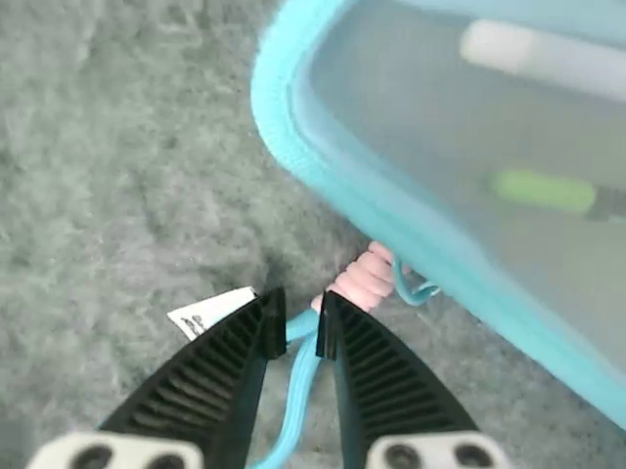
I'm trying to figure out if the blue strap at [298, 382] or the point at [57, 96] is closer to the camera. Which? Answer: The point at [57, 96].
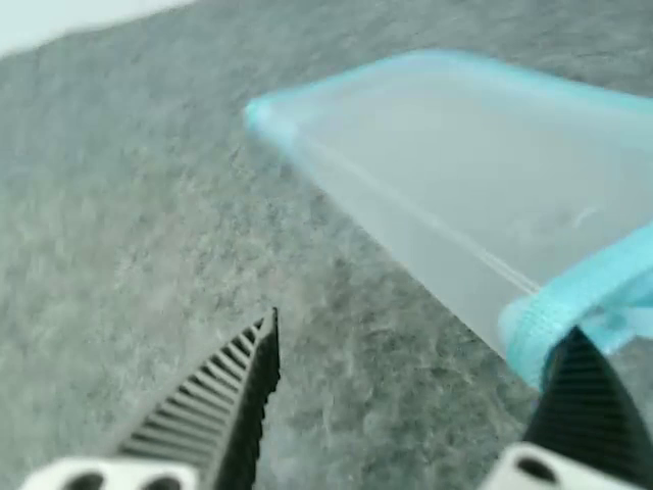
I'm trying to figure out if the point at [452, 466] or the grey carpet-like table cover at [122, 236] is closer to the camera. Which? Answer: The point at [452, 466].
